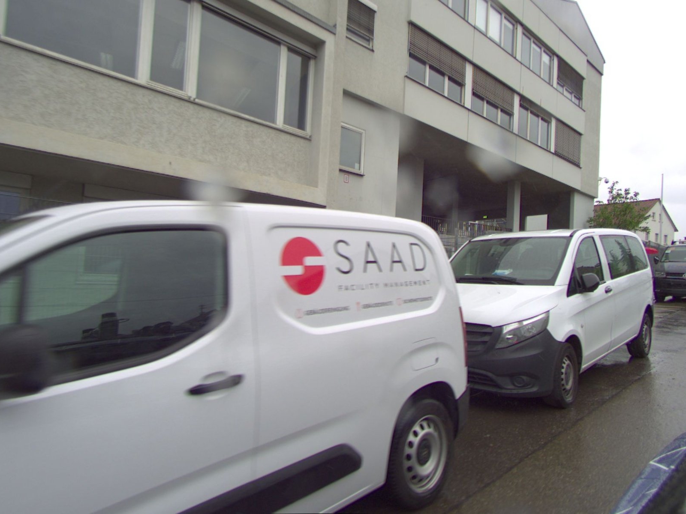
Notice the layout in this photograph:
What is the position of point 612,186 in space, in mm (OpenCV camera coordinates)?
(16848, -4279, 27568)

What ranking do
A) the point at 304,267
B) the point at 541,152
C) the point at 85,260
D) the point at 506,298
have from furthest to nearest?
the point at 541,152 → the point at 506,298 → the point at 304,267 → the point at 85,260

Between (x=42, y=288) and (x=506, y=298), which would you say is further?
(x=506, y=298)

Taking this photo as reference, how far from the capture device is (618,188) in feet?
89.5

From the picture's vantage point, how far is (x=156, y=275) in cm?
162

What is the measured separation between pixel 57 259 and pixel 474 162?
22.0m

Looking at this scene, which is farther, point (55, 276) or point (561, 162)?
point (561, 162)

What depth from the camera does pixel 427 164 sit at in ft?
73.9

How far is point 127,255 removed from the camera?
5.07ft

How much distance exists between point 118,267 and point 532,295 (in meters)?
4.06

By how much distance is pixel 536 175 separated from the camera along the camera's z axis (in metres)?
23.7

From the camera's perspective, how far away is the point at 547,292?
4.53 meters

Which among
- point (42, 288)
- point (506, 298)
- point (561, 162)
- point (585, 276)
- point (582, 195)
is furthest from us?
point (582, 195)

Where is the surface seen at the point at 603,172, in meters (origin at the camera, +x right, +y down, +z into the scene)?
(16.91, -5.30, 28.55)

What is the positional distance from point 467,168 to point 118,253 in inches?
909

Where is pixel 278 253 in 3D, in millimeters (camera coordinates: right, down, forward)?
(-315, -15, 2051)

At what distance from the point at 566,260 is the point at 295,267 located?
152 inches

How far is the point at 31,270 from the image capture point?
1.35 meters

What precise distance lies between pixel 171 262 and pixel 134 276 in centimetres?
20

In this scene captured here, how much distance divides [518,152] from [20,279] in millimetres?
22237

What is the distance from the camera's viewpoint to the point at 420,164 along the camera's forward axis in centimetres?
2098

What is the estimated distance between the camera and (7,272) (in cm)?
129

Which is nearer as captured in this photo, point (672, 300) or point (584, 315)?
point (584, 315)
